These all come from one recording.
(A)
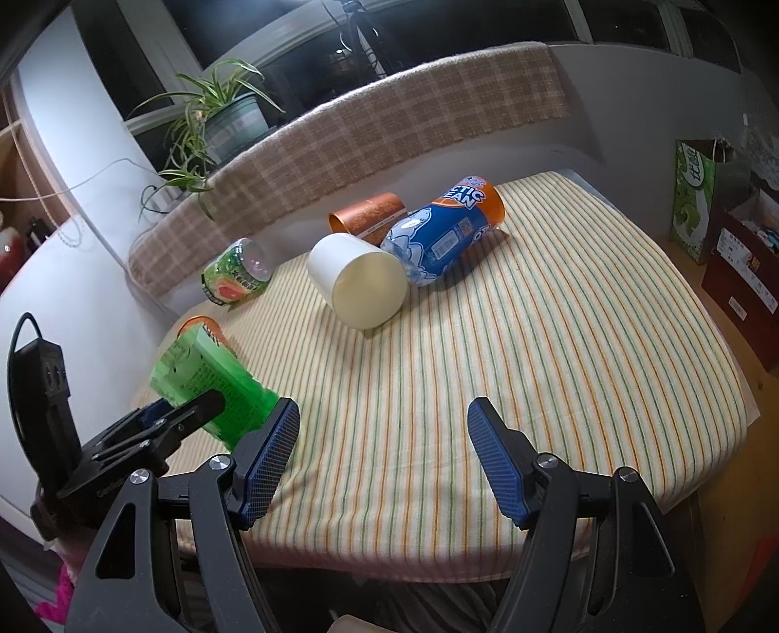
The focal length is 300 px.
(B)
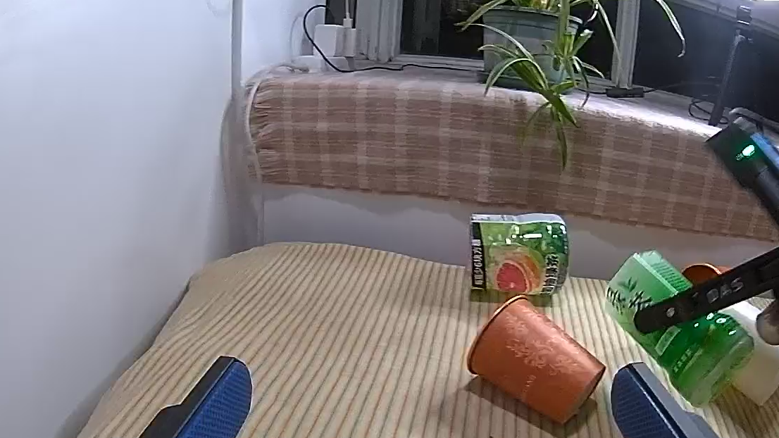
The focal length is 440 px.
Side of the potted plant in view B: right.
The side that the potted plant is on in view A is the left.
